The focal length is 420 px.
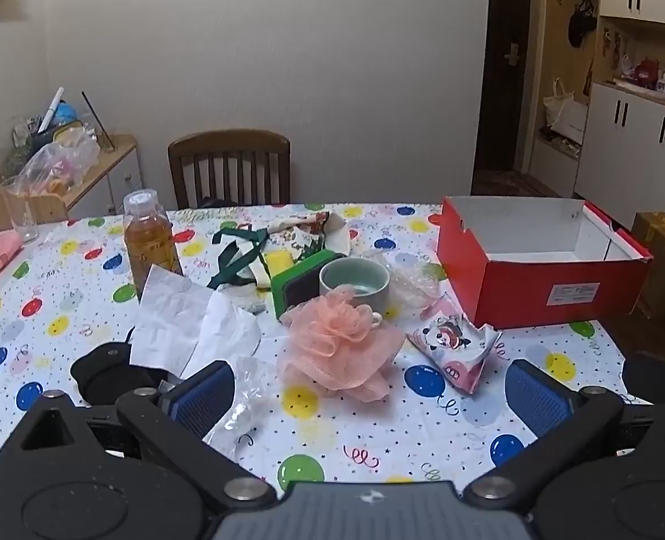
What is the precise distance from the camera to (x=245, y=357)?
48.9cm

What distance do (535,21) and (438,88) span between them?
6.802ft

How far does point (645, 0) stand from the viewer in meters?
1.483

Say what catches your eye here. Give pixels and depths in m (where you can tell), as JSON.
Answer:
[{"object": "green ribbon", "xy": [239, 254], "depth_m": 0.678}, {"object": "green sponge", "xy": [298, 281], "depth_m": 0.530}, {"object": "tea bottle", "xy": [150, 244], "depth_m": 0.480}, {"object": "grey-green mug", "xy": [354, 281]}, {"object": "chair", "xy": [231, 166], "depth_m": 1.476}, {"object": "yellow sponge", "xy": [279, 260]}]

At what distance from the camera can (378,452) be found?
388mm

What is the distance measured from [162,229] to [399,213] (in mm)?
506

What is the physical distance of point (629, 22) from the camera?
1.748 metres

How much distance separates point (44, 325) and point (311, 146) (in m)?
1.143

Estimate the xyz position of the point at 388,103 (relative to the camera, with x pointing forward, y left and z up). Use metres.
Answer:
(1.430, -0.193, 0.600)

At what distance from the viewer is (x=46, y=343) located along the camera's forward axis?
1.691ft

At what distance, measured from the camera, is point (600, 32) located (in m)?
1.975

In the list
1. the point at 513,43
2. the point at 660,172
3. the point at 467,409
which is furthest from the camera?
the point at 513,43

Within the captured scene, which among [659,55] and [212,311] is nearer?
[212,311]

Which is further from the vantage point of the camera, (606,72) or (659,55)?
(606,72)

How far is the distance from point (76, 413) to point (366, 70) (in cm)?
148.1

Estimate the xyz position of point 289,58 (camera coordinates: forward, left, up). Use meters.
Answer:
(1.313, 0.160, 0.720)

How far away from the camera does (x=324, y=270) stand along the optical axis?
0.538 metres

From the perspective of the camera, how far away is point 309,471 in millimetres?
370
